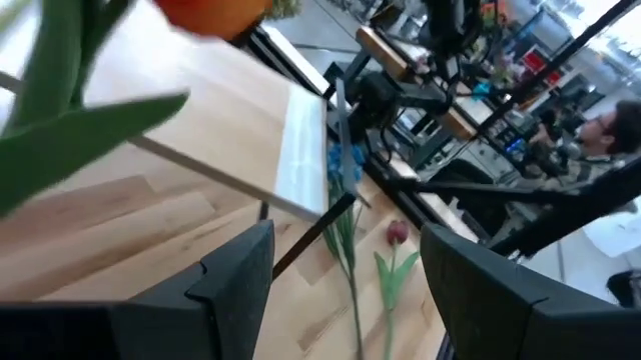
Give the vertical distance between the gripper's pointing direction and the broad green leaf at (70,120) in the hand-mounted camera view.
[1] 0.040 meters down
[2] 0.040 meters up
2
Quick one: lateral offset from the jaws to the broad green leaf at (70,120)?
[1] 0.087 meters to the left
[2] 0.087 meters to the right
1
